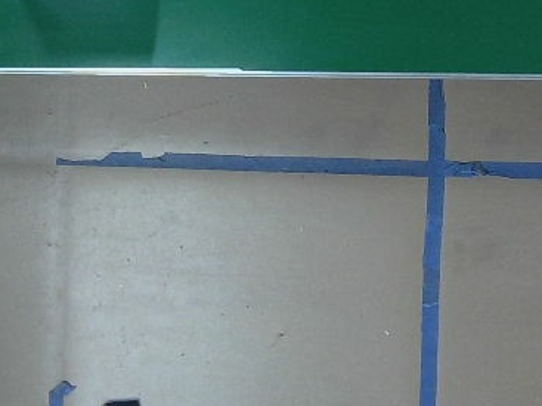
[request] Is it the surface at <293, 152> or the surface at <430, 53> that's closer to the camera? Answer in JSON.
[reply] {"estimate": "surface at <430, 53>"}
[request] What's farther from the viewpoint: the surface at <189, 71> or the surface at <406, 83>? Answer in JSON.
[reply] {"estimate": "surface at <406, 83>"}
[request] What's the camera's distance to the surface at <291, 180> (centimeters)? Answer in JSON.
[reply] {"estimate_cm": 43.9}
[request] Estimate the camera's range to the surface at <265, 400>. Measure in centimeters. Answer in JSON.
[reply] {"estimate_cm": 45.5}
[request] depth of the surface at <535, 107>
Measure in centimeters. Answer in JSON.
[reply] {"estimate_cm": 40.7}
